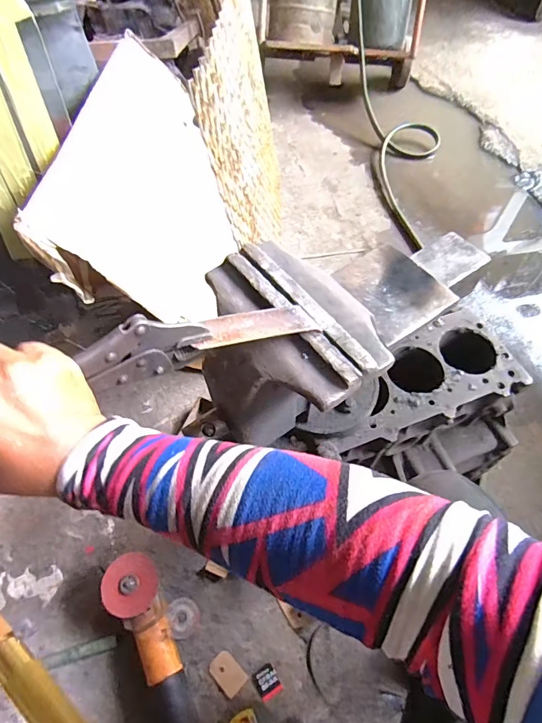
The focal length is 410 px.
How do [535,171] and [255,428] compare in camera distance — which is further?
[535,171]

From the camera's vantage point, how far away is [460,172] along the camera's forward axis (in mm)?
1573

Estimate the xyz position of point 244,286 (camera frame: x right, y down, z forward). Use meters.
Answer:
(-0.028, -0.079, 0.435)

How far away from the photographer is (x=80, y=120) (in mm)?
718

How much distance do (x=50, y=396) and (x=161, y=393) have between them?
74.2 cm

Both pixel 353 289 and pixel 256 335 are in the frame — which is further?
pixel 353 289

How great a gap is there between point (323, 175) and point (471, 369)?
1.114 m

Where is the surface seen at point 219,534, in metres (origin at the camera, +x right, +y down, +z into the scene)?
(-0.027, 0.091, 0.218)

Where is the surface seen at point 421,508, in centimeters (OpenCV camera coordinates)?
(6.9, 6.8, 19.0)

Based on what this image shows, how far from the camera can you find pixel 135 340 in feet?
0.999

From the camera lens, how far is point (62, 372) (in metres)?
0.274

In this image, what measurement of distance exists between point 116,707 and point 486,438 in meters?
0.769

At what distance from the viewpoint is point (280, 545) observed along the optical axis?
0.201 m

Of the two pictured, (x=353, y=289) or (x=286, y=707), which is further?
(x=286, y=707)

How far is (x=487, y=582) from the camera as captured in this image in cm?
15.9

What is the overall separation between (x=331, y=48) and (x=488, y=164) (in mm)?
786

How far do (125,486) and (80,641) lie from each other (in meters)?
0.677

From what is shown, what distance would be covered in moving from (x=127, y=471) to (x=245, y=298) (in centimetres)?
22.9

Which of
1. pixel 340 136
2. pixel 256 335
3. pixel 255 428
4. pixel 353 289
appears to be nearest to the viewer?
pixel 256 335

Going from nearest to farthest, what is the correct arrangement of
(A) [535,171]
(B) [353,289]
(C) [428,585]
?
(C) [428,585], (B) [353,289], (A) [535,171]

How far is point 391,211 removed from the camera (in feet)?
4.528

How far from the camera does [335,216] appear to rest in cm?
138.4

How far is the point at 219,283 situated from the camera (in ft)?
1.437
